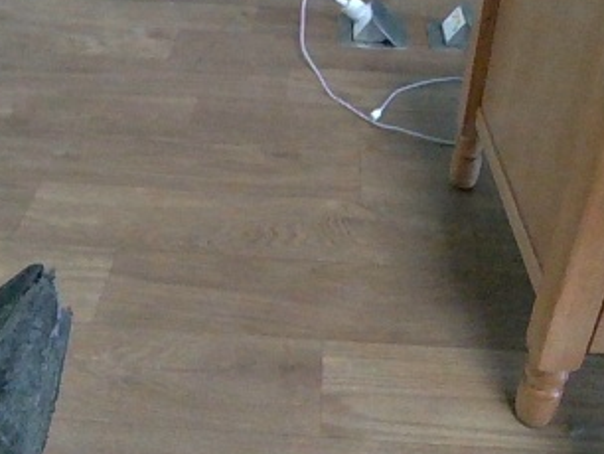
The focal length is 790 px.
Operator: Compare pixel x=583, y=449 with pixel x=218, y=151: which one is closer to the camera?
Options: pixel x=583, y=449 | pixel x=218, y=151
Robot: pixel x=583, y=449
Operator: Quick one: how much further out is pixel x=111, y=2 than pixel x=314, y=257?
Options: 114.5 cm | 52.7 cm
Robot: 52.7 cm
Operator: What distance is pixel x=397, y=192 from the camera at?
Options: 413.1 cm | 101.8 cm | 259.0 cm | 162.4 cm
Robot: 101.8 cm
Operator: How much distance lies between pixel x=397, y=192 and pixel x=111, y=2, point to point?
Options: 42.2 cm | 13.5 cm | 74.6 cm | 23.9 cm
Robot: 74.6 cm
Operator: Is the camera more than 300 cm away from pixel x=168, y=24?
Options: No | Yes
Robot: No
